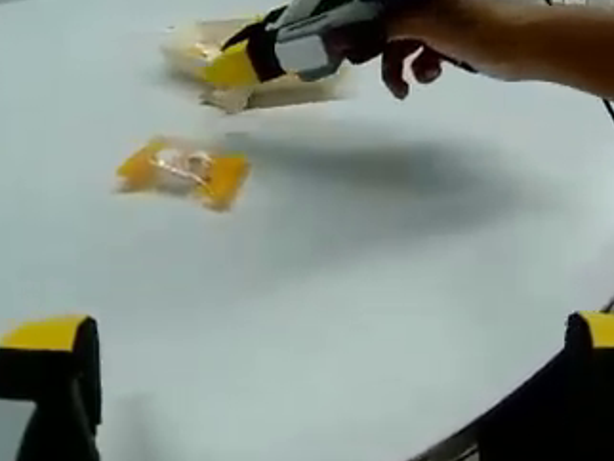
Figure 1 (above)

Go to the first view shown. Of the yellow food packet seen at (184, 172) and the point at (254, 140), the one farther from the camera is the point at (254, 140).
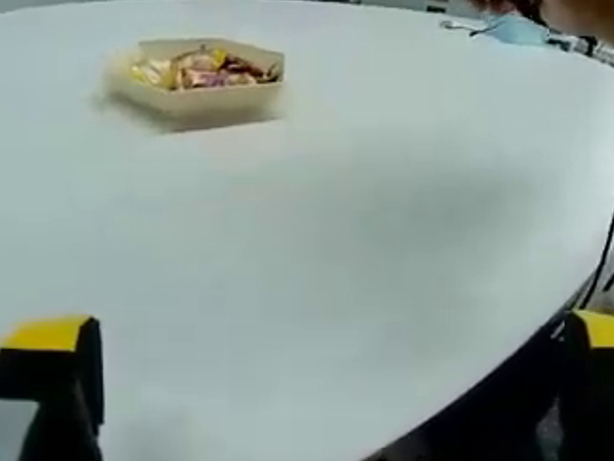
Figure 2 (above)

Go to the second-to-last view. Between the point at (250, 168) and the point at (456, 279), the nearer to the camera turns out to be the point at (456, 279).
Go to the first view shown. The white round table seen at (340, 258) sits 20.8 cm from the camera.
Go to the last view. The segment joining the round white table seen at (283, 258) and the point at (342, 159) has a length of 13.2 cm.
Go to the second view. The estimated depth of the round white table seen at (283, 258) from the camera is 22.7 cm.
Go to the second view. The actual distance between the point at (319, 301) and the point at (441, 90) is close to 43.9 cm.
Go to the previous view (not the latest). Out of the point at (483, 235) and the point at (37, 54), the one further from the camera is the point at (37, 54).
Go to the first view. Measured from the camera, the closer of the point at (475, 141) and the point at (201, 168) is the point at (201, 168).
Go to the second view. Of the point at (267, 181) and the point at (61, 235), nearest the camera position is the point at (61, 235).
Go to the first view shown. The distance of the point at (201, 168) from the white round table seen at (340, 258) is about 9.8 cm.
